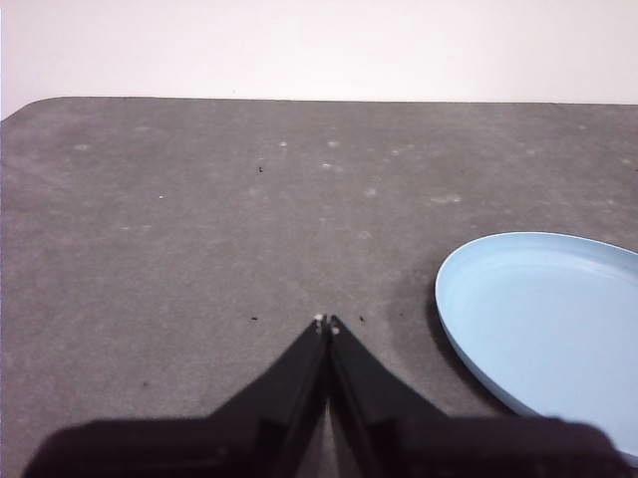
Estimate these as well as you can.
### In this picture, the plate located at (x=536, y=306) is left of the gripper or right?
right

### How far must I push the gripper forward so the fingertips line up with the plate located at (x=536, y=306)? In meters, please.
0.172

